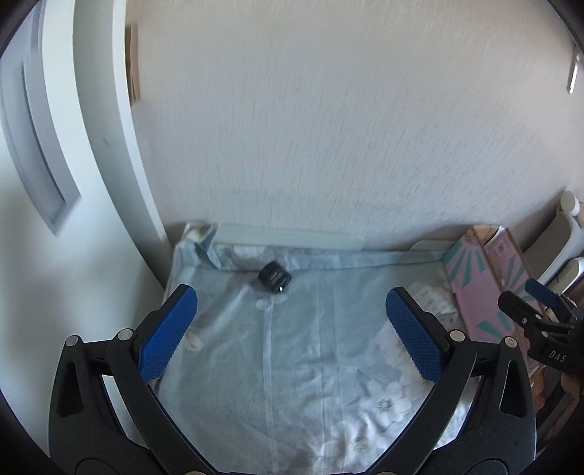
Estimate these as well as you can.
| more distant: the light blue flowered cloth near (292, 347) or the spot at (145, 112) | The light blue flowered cloth near (292, 347). |
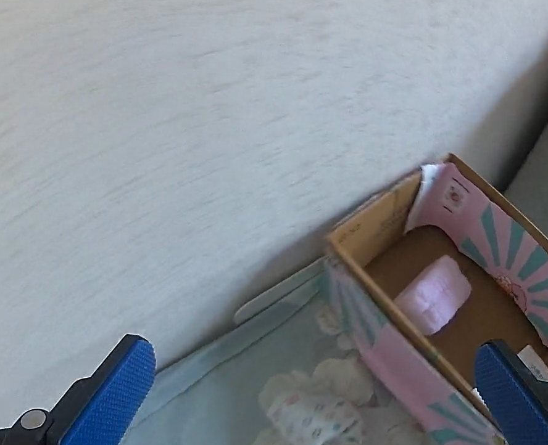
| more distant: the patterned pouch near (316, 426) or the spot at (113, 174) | The patterned pouch near (316, 426). |
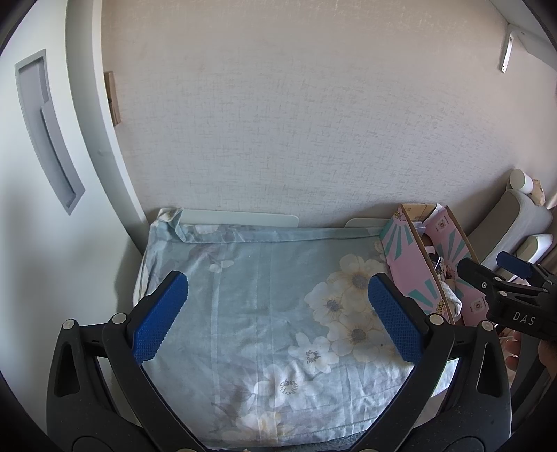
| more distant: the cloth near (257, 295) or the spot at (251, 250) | The spot at (251, 250). |
